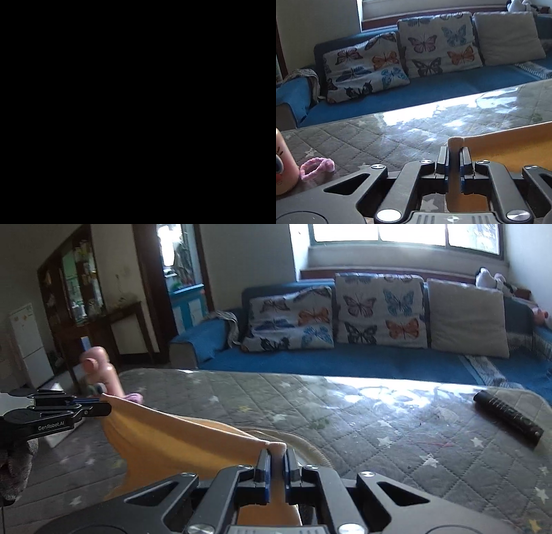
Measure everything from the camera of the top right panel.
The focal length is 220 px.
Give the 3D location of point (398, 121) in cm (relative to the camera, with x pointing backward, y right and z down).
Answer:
(-49.0, -3.5, 2.1)

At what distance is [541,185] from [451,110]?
0.43 metres

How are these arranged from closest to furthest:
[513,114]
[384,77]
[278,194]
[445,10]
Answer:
[278,194], [513,114], [384,77], [445,10]

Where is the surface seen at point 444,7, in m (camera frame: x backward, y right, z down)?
(-2.349, 0.325, -1.208)

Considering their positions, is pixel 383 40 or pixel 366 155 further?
pixel 383 40

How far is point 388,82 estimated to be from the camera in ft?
5.01

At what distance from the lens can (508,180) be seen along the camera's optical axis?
0.270ft

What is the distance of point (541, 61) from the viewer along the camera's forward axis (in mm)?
1623

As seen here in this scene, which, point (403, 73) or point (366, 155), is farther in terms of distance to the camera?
point (403, 73)

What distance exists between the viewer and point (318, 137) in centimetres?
47.4

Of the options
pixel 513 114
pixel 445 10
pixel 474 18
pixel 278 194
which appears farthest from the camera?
pixel 445 10

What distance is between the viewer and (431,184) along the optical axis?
102 millimetres

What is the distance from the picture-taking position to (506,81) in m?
1.38

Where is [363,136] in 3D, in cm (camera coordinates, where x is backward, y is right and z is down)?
(-45.4, -10.7, 5.2)

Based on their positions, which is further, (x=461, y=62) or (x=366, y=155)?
(x=461, y=62)

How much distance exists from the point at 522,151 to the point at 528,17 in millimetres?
1985

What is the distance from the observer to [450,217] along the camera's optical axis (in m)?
0.06

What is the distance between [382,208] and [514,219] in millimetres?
43

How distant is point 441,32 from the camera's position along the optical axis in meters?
1.64

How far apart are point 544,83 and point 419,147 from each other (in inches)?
16.00

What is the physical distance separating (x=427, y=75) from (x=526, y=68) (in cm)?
77.8

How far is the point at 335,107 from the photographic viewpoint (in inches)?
53.62

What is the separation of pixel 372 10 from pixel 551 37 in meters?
1.92
